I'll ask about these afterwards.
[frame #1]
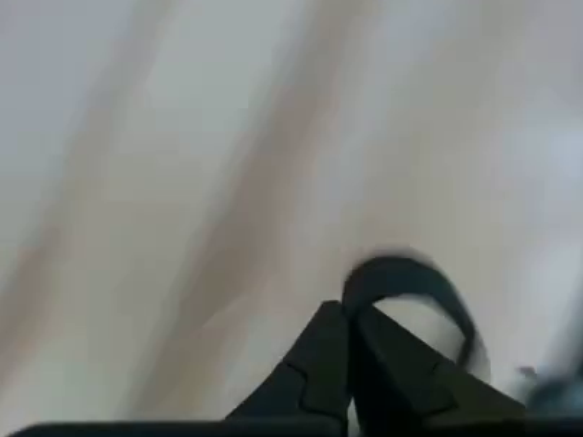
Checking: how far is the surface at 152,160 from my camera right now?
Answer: 15.1 cm
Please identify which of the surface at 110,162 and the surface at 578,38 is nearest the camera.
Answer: The surface at 110,162
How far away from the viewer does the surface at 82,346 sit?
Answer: 15.2 cm
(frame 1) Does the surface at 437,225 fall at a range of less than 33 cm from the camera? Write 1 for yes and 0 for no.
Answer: 1
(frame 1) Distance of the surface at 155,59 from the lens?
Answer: 14.8 cm
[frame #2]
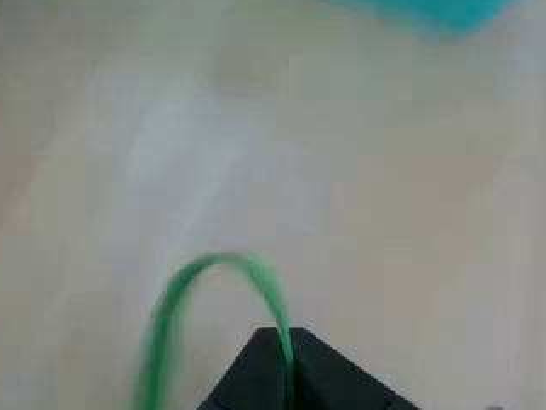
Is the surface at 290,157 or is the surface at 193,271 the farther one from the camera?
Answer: The surface at 290,157
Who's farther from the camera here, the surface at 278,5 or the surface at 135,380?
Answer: The surface at 278,5
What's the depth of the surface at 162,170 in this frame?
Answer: 14.3 cm
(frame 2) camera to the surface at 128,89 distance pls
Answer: 15.1 cm
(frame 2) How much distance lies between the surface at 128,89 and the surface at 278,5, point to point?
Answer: 5.8 cm
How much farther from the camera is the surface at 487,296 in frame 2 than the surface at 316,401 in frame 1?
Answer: 9.3 cm
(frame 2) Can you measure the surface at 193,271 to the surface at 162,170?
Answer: 2.9 cm
